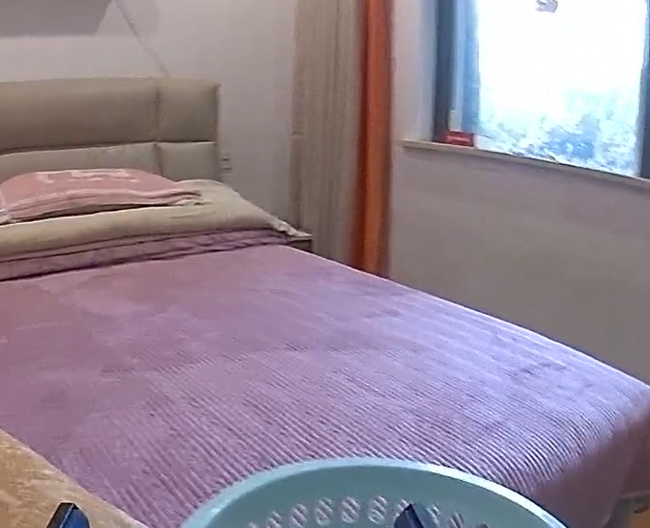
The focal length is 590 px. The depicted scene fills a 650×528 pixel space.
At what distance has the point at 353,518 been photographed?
1.328ft

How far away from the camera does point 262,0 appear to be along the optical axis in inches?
107.02

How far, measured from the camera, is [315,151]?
106.86 inches

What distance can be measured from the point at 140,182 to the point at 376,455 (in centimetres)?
144.3

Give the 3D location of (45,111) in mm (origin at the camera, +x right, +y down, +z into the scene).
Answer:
(-1032, -621, 2036)

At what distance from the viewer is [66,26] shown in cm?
218.4

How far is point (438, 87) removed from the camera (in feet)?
7.826

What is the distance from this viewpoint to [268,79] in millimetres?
2798

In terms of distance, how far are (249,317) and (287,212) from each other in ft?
5.677

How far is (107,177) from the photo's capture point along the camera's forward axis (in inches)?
73.15

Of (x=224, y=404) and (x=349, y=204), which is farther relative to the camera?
(x=349, y=204)

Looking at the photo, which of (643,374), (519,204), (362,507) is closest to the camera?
(362,507)

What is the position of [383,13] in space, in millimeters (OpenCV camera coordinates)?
(271, -1073, 2368)

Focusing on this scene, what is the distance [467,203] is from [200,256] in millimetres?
1025

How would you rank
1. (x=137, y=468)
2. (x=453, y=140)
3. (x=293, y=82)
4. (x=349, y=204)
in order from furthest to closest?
1. (x=293, y=82)
2. (x=349, y=204)
3. (x=453, y=140)
4. (x=137, y=468)

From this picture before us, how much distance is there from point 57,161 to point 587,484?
6.601 ft

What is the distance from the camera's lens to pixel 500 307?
2105mm

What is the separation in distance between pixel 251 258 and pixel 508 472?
1222 mm

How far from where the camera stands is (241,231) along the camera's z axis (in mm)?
1975

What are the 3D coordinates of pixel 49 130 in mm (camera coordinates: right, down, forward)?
(-1021, -548, 2054)

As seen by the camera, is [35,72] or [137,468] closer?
[137,468]

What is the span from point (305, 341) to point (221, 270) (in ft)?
1.916
